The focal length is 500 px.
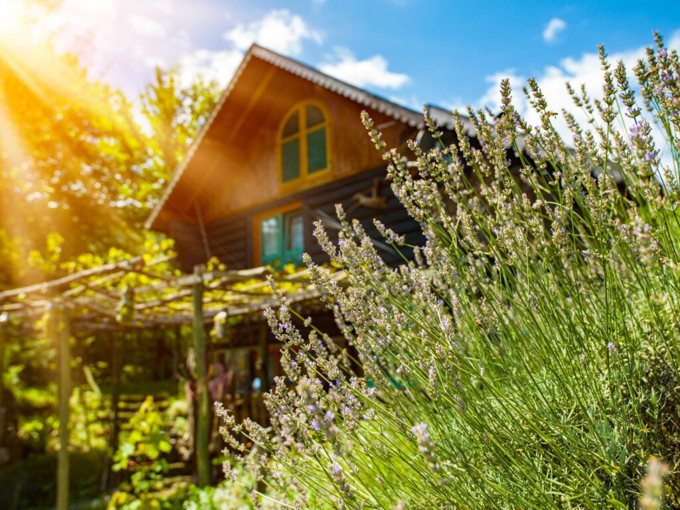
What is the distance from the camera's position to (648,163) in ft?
3.62

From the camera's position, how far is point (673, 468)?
162 centimetres

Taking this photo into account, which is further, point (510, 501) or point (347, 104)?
point (347, 104)

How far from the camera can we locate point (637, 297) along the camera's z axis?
2186 millimetres

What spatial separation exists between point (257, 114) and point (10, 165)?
10797mm

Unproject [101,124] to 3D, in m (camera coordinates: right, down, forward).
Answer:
(-8.25, -4.51, 17.41)

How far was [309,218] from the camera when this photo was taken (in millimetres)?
9352

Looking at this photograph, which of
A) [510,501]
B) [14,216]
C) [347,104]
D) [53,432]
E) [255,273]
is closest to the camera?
[510,501]

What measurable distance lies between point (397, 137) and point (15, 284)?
1457cm

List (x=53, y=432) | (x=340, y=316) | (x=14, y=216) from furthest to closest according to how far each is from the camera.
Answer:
1. (x=14, y=216)
2. (x=53, y=432)
3. (x=340, y=316)

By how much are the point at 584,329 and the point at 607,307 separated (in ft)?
0.69

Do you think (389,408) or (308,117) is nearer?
(389,408)

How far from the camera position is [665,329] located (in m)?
1.71

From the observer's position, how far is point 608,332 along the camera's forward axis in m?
1.54

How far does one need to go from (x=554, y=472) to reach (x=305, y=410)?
764 mm

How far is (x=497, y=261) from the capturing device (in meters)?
1.85

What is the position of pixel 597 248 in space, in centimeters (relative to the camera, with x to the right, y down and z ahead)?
(80, -2, 156)

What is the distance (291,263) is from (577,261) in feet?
25.6

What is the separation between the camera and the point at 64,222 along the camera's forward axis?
17.1 meters

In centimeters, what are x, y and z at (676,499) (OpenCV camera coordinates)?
(103, 75, 155)

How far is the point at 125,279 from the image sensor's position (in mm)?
13672

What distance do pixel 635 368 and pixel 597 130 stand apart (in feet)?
2.92

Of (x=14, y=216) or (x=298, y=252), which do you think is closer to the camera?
(x=298, y=252)
